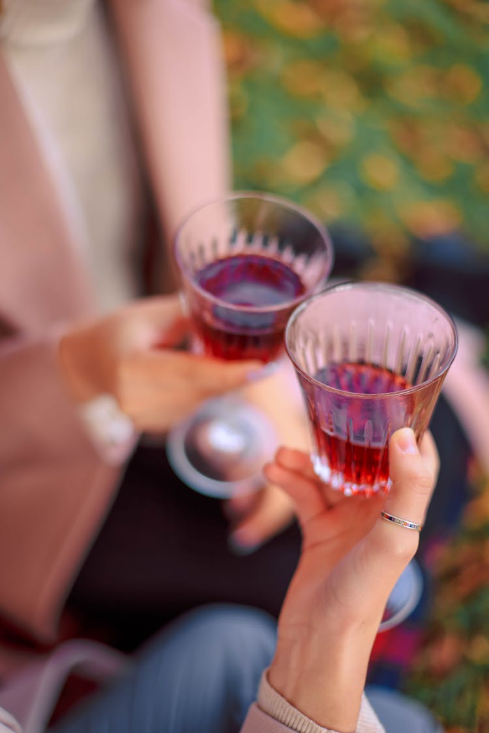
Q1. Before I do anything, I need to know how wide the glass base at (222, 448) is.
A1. 68 millimeters

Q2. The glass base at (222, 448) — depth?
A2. 611 millimeters

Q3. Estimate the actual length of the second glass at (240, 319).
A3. 156 millimeters

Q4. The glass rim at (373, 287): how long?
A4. 76 millimeters

